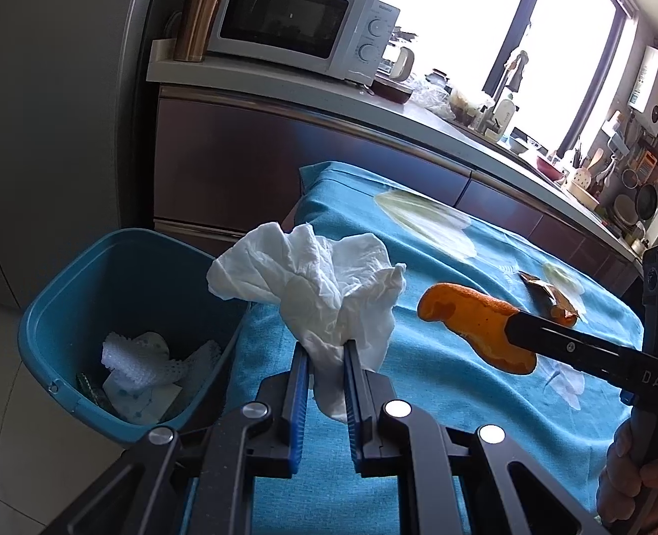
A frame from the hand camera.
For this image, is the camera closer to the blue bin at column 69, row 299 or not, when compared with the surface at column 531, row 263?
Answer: yes
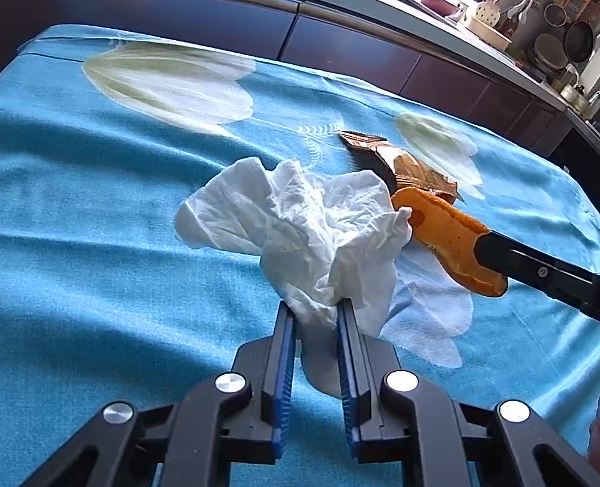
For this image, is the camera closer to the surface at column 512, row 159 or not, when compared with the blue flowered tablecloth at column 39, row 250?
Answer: no
